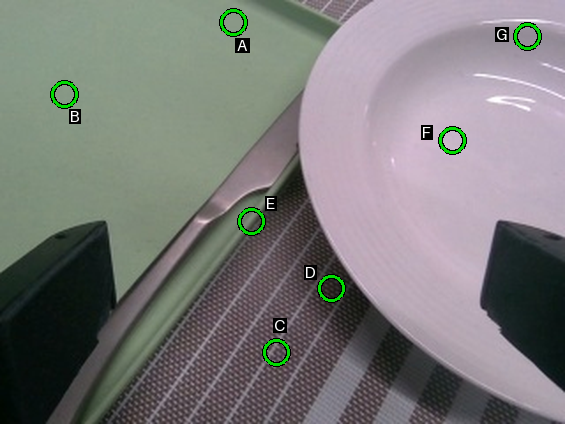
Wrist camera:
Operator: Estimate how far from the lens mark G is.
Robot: Approximately 20.4cm.
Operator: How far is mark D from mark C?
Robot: Approximately 3.7cm.
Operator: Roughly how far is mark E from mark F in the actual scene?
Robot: Approximately 11.0cm.
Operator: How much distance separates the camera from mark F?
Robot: Approximately 19.8cm.
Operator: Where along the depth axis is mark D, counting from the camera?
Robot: Approximately 17.4cm.
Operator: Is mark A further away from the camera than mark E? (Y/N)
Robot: Y.
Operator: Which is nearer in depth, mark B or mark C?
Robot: Mark C.
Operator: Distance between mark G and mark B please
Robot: Approximately 25.2cm.
